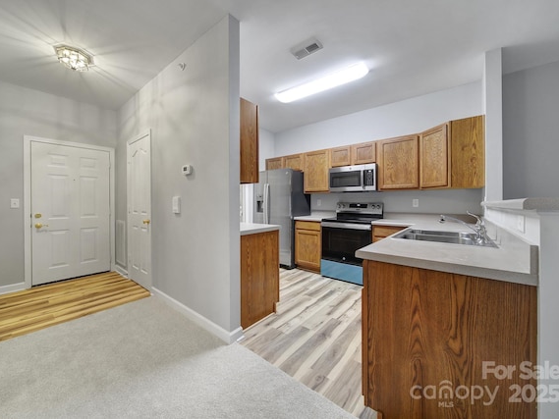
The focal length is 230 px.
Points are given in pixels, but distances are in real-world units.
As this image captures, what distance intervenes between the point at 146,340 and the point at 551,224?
8.52ft

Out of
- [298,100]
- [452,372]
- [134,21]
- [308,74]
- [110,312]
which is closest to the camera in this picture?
[452,372]

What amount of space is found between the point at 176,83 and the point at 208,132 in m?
0.90

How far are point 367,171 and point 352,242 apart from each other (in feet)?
3.74

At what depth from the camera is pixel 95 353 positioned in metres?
1.73

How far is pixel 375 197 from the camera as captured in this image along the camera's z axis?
3976mm

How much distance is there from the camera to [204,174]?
83.8 inches

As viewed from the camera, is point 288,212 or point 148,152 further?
point 288,212

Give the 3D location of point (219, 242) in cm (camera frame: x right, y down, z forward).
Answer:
(-53, 29, 201)

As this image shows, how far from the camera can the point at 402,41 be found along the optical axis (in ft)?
7.64

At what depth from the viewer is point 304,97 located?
342cm

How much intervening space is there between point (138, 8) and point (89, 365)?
9.05 feet

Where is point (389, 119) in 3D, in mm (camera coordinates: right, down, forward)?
(1757, -1454, 3826)

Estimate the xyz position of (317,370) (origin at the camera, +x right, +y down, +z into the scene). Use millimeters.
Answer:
(266, 1149, 1665)

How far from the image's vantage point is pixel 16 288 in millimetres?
2880

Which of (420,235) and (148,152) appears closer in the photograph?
(420,235)

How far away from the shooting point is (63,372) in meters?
1.54

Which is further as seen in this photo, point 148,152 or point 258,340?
point 148,152

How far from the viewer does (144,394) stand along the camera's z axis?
1385 mm

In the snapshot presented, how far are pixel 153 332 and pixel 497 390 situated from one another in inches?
91.7

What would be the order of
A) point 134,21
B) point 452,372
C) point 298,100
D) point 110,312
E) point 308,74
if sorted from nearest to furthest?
point 452,372 < point 134,21 < point 110,312 < point 308,74 < point 298,100

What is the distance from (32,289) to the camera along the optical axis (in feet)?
9.64

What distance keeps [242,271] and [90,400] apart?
1.25m
